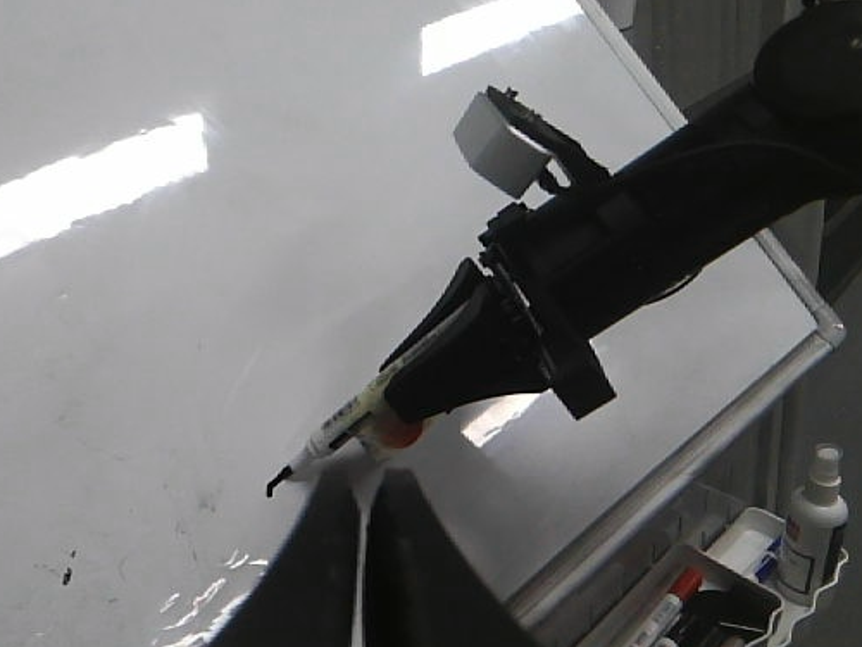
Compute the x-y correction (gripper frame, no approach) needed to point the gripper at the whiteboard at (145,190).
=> 0.107 meters to the left, 0.034 meters down
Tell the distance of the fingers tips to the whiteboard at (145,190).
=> 0.351 meters
